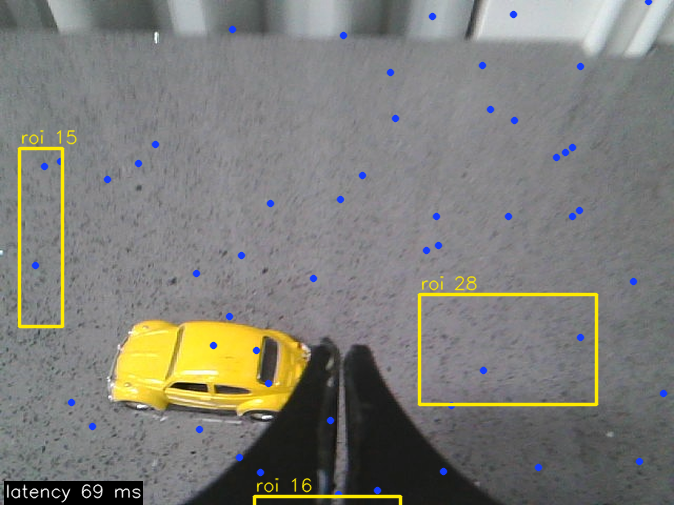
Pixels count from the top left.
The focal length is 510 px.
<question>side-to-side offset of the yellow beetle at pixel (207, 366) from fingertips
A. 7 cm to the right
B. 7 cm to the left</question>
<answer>B.</answer>
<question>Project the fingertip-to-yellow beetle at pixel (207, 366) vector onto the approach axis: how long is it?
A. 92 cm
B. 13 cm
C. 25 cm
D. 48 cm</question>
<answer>B.</answer>
